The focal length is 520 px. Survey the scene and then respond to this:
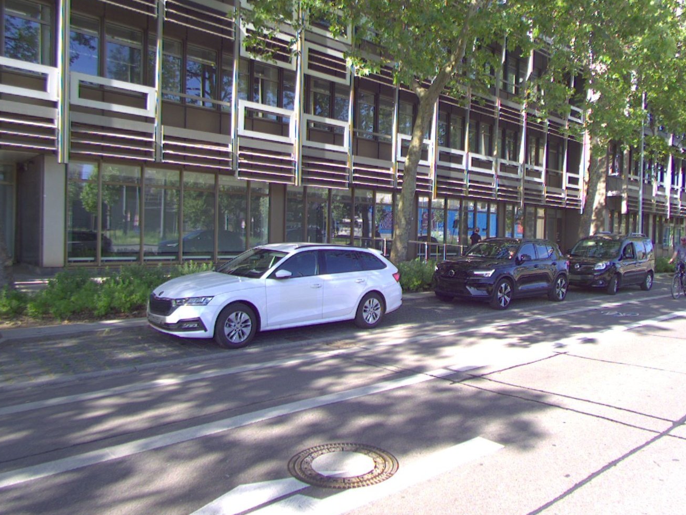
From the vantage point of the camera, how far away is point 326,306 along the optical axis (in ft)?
28.5

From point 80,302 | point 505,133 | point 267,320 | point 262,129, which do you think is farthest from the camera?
point 505,133

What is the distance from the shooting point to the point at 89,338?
25.7 feet

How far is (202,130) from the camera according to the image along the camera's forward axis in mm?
16119

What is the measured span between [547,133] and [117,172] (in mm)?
23436

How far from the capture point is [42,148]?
1427 centimetres

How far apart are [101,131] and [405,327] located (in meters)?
10.0

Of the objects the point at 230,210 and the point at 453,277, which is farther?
the point at 230,210

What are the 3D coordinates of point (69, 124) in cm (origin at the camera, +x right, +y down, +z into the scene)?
(-721, -338, 1380)

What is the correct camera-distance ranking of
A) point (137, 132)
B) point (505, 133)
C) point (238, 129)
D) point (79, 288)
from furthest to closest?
point (505, 133), point (238, 129), point (137, 132), point (79, 288)

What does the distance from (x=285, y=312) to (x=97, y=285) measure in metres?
4.67

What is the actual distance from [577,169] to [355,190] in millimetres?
18777

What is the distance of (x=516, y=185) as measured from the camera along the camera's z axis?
93.7 ft

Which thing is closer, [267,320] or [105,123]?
[267,320]

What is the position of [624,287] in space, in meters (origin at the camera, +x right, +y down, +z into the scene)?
(9.41, 0.95, 17.33)

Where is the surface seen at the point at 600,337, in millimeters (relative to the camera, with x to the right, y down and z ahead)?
(4214, 1259, 8529)

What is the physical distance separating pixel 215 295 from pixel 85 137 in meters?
9.24

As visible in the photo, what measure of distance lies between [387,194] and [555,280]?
11.6 metres

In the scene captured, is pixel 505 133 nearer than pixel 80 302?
No

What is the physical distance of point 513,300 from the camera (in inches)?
485

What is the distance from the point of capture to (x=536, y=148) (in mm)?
31465

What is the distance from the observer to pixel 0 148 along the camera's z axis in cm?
1384

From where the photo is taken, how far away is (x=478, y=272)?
11857mm
